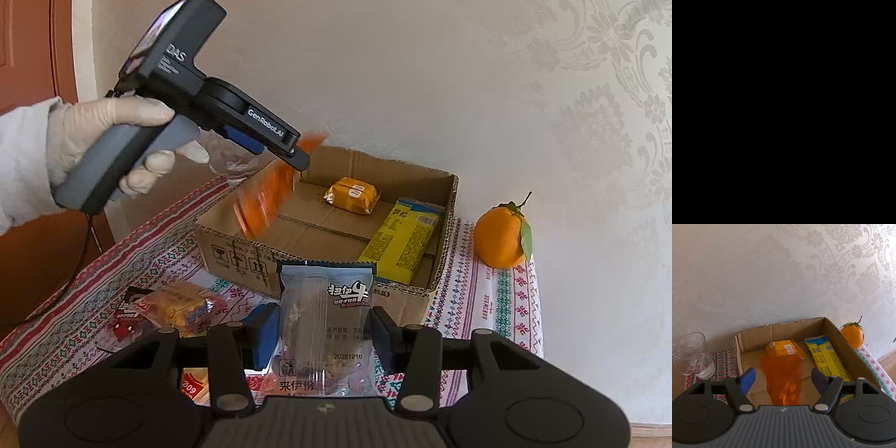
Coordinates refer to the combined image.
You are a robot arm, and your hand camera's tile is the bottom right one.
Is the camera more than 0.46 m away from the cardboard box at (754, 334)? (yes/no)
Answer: no
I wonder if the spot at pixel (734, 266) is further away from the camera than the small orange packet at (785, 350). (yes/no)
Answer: no
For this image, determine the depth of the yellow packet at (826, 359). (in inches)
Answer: 11.4 in
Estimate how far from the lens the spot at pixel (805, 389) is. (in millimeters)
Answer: 252 mm
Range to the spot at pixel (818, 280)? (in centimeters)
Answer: 29.4 cm
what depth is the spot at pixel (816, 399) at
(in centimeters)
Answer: 23.5 cm
